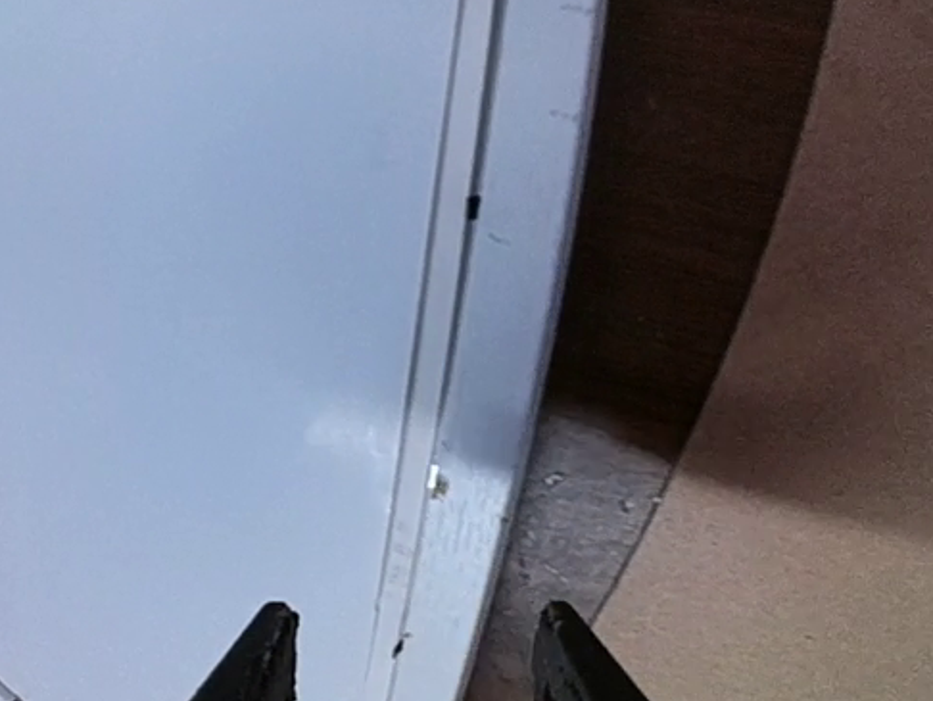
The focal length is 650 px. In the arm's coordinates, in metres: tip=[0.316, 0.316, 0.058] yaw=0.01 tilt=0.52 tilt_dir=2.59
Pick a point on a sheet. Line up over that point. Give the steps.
Sheet: at (148, 217)
Going straight down, the gripper lands at: (489, 540)
Gap right in the picture ≈ -0.089 m
Gap up in the picture ≈ 0.064 m
Picture right, in the arm's axes = (cos(yaw), sin(yaw)) = (cos(0.01), sin(0.01)) = (1.000, 0.010)
Picture up, in the arm's axes = (-sin(yaw), cos(yaw)) = (-0.010, 1.000)
Move = gap right · picture right + gap up · picture up = -0.089 · (1.000, 0.010) + 0.064 · (-0.010, 1.000) = (-0.090, 0.063) m
New position = tip + move = (0.316, 0.316) + (-0.090, 0.063) = (0.226, 0.379) m
Length of the move = √((-0.090)² + 0.063²) = 0.110 m
Lined up before moving (within 0.02 m)? 0.110 ≥ 0.02, so no
